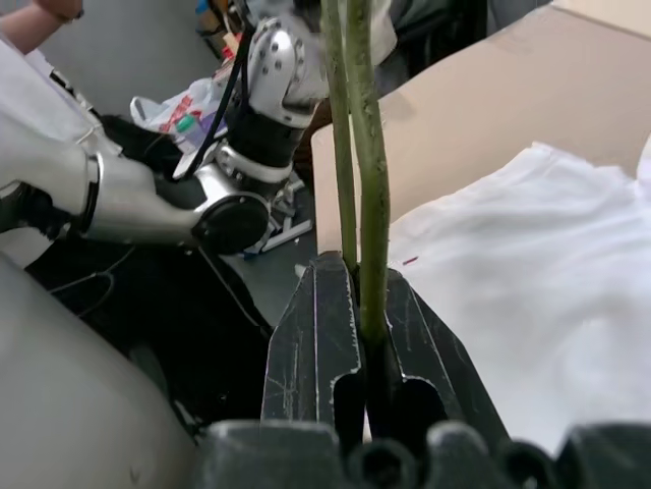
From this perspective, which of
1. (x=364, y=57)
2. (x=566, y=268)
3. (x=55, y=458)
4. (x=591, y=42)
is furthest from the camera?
(x=591, y=42)

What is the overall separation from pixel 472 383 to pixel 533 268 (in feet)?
0.85

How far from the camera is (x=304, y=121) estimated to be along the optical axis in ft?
1.02

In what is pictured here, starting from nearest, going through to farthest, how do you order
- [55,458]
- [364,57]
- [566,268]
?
[364,57] → [55,458] → [566,268]

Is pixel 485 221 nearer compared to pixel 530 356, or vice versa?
pixel 530 356

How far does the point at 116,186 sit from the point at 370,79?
0.28 meters

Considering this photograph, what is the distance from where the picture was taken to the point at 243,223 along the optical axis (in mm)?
347

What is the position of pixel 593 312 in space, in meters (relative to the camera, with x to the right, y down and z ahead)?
(0.165, 0.041, 0.240)

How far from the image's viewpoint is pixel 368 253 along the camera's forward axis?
0.208ft

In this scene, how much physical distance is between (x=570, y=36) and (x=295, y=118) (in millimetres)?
401

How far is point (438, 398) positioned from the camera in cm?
5.7

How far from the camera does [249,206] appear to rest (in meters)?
0.34

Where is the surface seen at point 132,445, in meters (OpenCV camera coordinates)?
(-0.106, 0.114, 0.224)

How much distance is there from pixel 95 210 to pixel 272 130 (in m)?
0.14

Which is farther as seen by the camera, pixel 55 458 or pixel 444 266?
pixel 444 266

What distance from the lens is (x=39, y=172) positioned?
0.26 metres

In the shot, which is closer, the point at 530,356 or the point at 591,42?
the point at 530,356

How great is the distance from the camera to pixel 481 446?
0.165 feet

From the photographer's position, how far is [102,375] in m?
0.23

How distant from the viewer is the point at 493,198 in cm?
35.9

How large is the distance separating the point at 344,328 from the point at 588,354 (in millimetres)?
226

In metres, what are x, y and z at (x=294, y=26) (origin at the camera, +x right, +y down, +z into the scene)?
(-0.017, -0.139, 0.255)

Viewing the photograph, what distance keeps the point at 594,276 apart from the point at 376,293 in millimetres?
253
